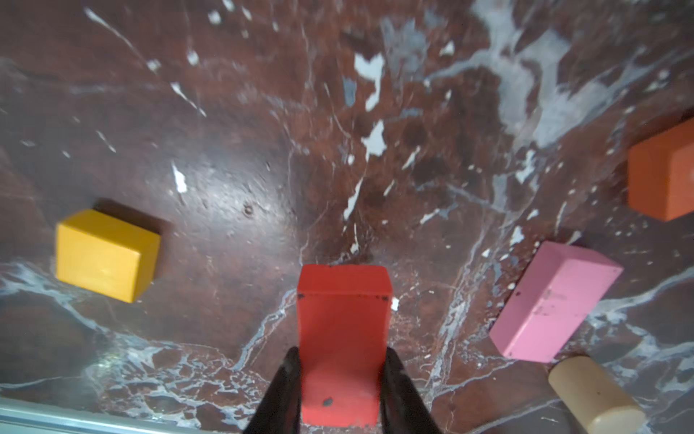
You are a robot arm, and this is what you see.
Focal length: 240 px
Q1. If the tan cylinder at (605, 410) slid sideways at a constant speed, which way, right or left, would get it out of the photo sooner? Answer in JSON.
A1. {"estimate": "right"}

Q2. If the tan cylinder at (605, 410) were pushed directly toward the centre of the photo, which way would it move in the image, left or right? Answer in JSON.
A2. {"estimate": "left"}

Q3. Is it true that the pink brick at (569, 276) is anywhere but the right half of the image? Answer in JSON.
A3. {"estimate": "no"}

